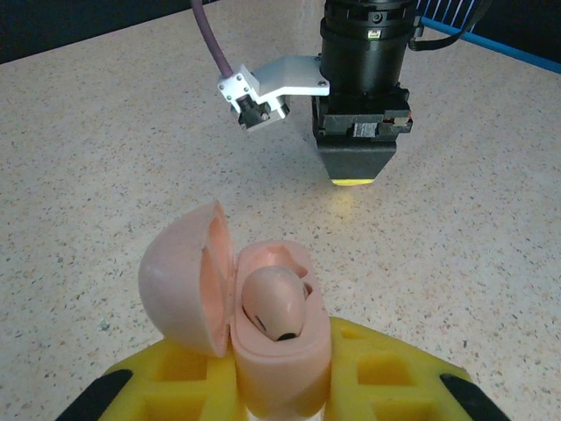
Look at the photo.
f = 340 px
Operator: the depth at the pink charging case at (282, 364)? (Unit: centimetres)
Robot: 6.0
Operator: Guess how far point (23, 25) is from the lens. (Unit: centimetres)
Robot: 44.8
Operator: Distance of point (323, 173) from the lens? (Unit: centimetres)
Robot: 33.7
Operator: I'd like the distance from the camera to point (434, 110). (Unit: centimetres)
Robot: 41.9
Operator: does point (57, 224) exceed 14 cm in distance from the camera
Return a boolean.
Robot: True
